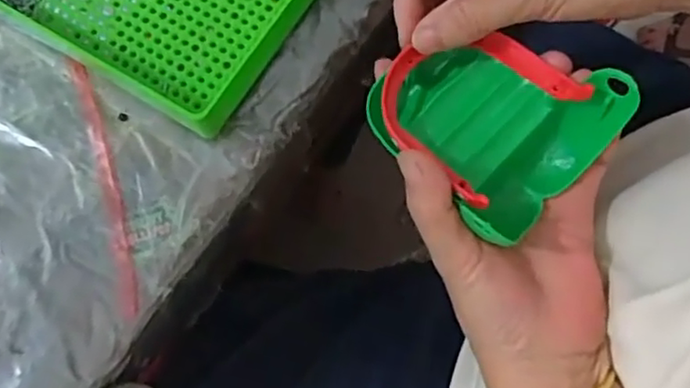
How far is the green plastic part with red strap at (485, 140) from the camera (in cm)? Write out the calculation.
Edges: (629, 74), (475, 236)
Actual span ≈ 10.4 cm
Apparent span = √((629 − 475)² + (236 − 74)²) = 224 px
Focal length ≈ 620 px
Distance = focal length × actual span / apparent span = 620 × 10.4 / 224 = 28.8 cm
